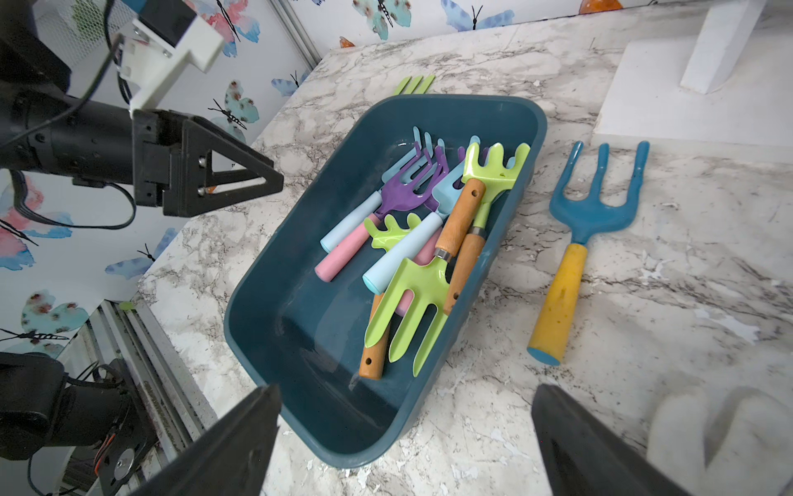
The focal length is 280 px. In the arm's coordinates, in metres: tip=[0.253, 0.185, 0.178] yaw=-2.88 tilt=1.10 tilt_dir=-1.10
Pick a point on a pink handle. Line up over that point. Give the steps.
Pink handle: at (328, 267)
Where the gripper would land: (477, 430)
Error right in the image ≈ -0.148 m
Error up in the image ≈ 0.155 m
Image right, in the arm's axes = (cos(yaw), sin(yaw)) = (cos(-2.88), sin(-2.88)) = (-0.966, -0.259)
Image up, in the arm's axes = (-sin(yaw), cos(yaw)) = (0.259, -0.966)
Move = error right × image right + error up × image up = -0.148 × (-0.966, -0.259) + 0.155 × (0.259, -0.966) = (0.183, -0.111) m
Goal = tip + move = (0.253, 0.185) + (0.183, -0.111) = (0.436, 0.074) m
Distance to move = √(0.183² + (-0.111)²) = 0.214 m
Already lined up (within 0.02 m)? 0.214 ≥ 0.02, so no
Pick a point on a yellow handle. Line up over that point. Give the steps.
Yellow handle: at (554, 321)
Where the gripper would land: (477, 430)
Error right in the image ≈ 0.074 m
Error up in the image ≈ 0.068 m
Image right, in the arm's axes = (cos(yaw), sin(yaw)) = (cos(-2.88), sin(-2.88)) = (-0.966, -0.259)
Image up, in the arm's axes = (-sin(yaw), cos(yaw)) = (0.259, -0.966)
Move = error right × image right + error up × image up = 0.074 × (-0.966, -0.259) + 0.068 × (0.259, -0.966) = (-0.054, -0.085) m
Goal = tip + move = (0.253, 0.185) + (-0.054, -0.085) = (0.199, 0.100) m
Distance to move = √((-0.054)² + (-0.085)²) = 0.101 m
Already lined up (within 0.02 m)? 0.101 ≥ 0.02, so no
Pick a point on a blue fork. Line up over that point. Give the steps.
Blue fork: at (590, 218)
Where the gripper would land: (477, 430)
Error right in the image ≈ 0.129 m
Error up in the image ≈ 0.158 m
Image right, in the arm's axes = (cos(yaw), sin(yaw)) = (cos(-2.88), sin(-2.88)) = (-0.966, -0.259)
Image up, in the arm's axes = (-sin(yaw), cos(yaw)) = (0.259, -0.966)
Move = error right × image right + error up × image up = 0.129 × (-0.966, -0.259) + 0.158 × (0.259, -0.966) = (-0.084, -0.186) m
Goal = tip + move = (0.253, 0.185) + (-0.084, -0.186) = (0.169, -0.001) m
Distance to move = √((-0.084)² + (-0.186)²) = 0.204 m
Already lined up (within 0.02 m)? 0.204 ≥ 0.02, so no
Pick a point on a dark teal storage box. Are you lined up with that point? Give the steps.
Dark teal storage box: at (295, 319)
Where the gripper would land: (477, 430)
Error right in the image ≈ -0.209 m
Error up in the image ≈ 0.112 m
Image right, in the arm's axes = (cos(yaw), sin(yaw)) = (cos(-2.88), sin(-2.88)) = (-0.966, -0.259)
Image up, in the arm's axes = (-sin(yaw), cos(yaw)) = (0.259, -0.966)
Move = error right × image right + error up × image up = -0.209 × (-0.966, -0.259) + 0.112 × (0.259, -0.966) = (0.231, -0.054) m
Goal = tip + move = (0.253, 0.185) + (0.231, -0.054) = (0.484, 0.131) m
Distance to move = √(0.231² + (-0.054)²) = 0.237 m
Lined up (within 0.02 m)? 0.237 ≥ 0.02, so no
